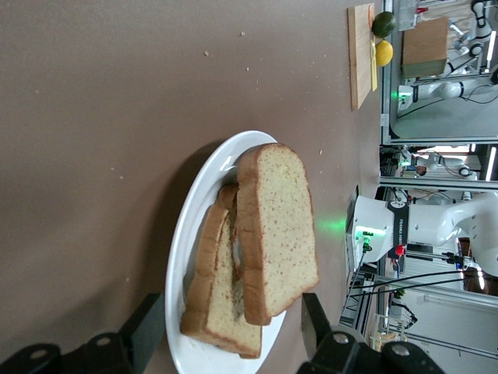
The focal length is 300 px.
**How distant is the plate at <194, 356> from the gripper fingertips? Round it. Reply in plain English.**
The plate is 9 cm away.

**is the tan bread slice at <275, 221> more right than the gripper fingers**
yes

**In the gripper frame, how far must I translate up or down so I'm aligned with the tan bread slice at <275, 221>? Round it. Reply in plain English.**
Offset is 3 cm up.

